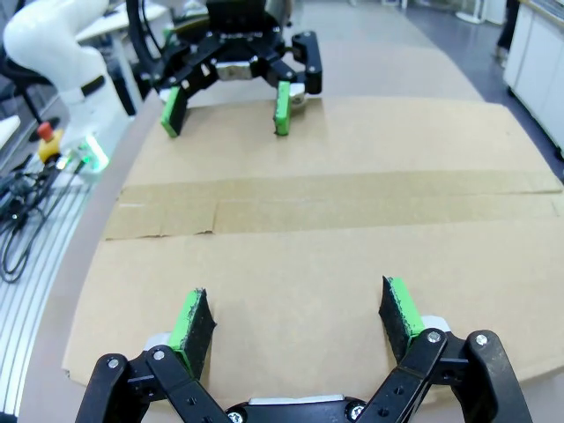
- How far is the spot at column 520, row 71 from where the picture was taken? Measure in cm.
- Close to 158.7 centimetres.
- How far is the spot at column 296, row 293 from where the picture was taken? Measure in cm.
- Close to 15.3 centimetres.
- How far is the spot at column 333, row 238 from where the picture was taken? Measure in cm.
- Close to 17.1 centimetres.
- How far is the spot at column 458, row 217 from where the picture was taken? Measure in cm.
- Close to 17.5 centimetres.
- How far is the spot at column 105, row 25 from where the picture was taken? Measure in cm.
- Close to 126.4 centimetres.
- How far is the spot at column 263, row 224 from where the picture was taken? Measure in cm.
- Close to 18.5 centimetres.
